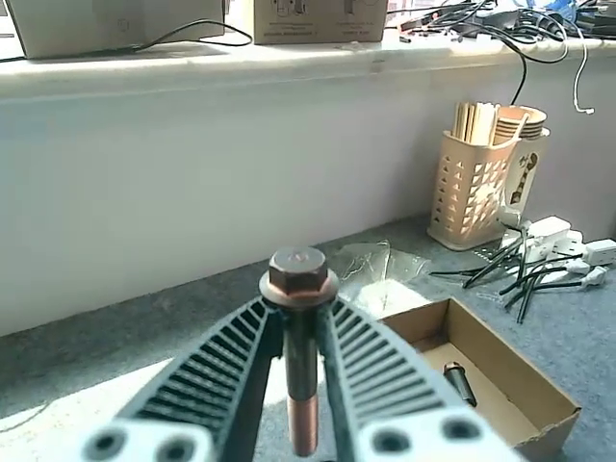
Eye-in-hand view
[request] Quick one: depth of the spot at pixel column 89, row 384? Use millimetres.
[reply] 412 millimetres.
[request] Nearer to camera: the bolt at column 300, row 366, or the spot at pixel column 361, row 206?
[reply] The bolt at column 300, row 366 is closest.
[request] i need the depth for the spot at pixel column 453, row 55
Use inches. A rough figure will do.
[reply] The depth is 22 inches.
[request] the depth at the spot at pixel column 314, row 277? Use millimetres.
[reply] It's about 113 millimetres away.
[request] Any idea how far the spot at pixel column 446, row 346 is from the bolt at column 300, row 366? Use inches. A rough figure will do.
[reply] About 15 inches, straight-line.
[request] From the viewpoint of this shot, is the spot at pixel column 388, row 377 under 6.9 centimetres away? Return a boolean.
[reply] False
